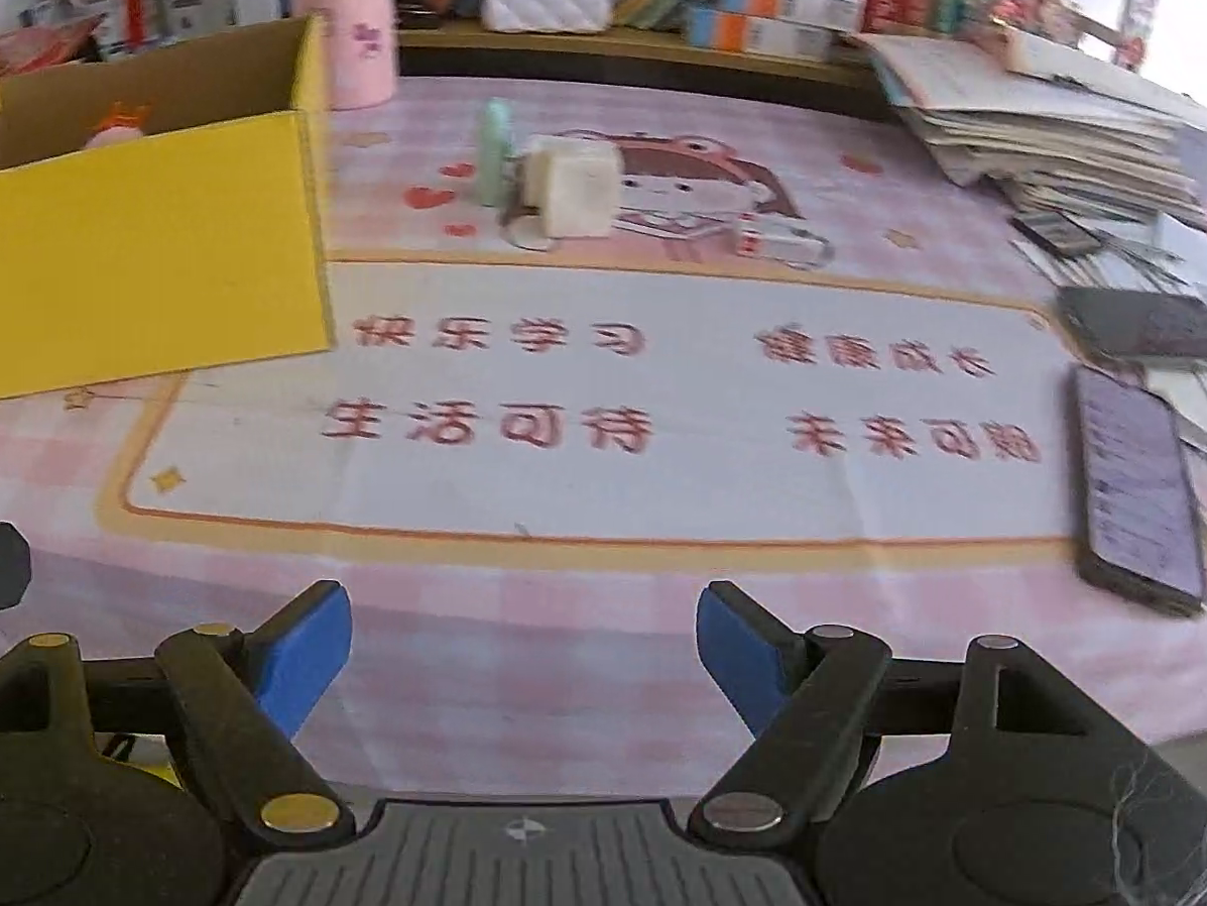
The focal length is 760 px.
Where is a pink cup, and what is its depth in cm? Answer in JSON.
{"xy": [343, 14], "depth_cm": 54.9}
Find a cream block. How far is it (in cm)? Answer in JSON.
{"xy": [573, 184], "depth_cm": 40.8}
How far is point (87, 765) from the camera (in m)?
0.057
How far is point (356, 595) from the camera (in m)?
0.246
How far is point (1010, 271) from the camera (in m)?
0.436
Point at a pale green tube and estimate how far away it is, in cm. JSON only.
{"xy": [494, 148], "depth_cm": 43.5}
